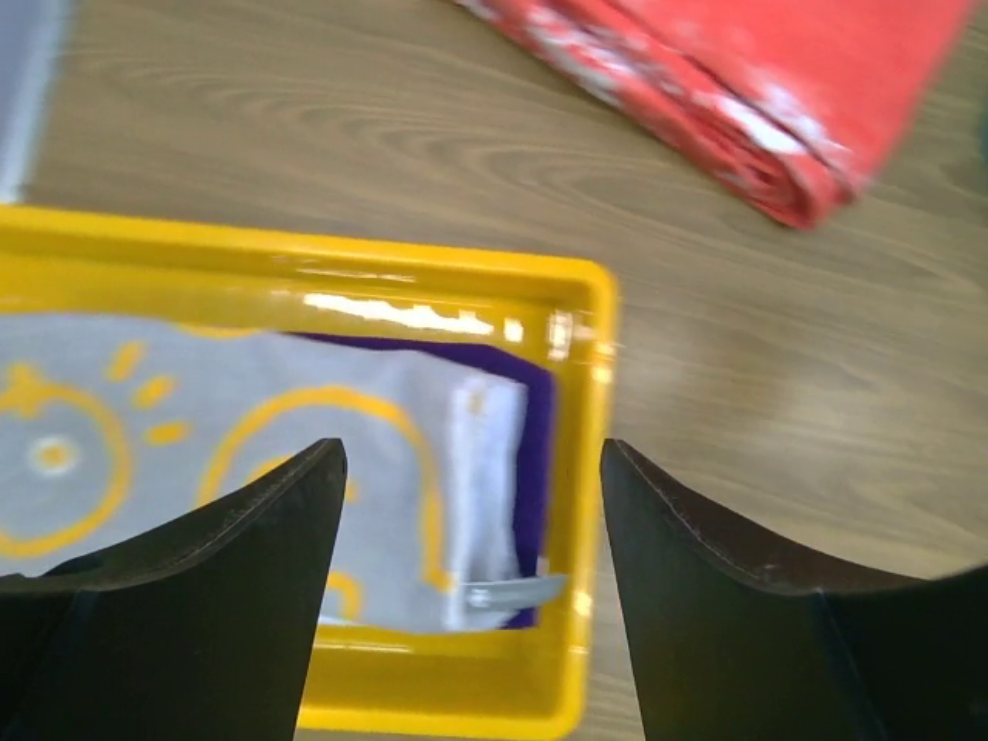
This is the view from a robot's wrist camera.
TCP lateral offset to the towel at [135, 420]: 16.5 cm left
the red cloth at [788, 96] left or right of hand: right
fingers to the towel at [135, 420] forward along the approach axis: 8.5 cm
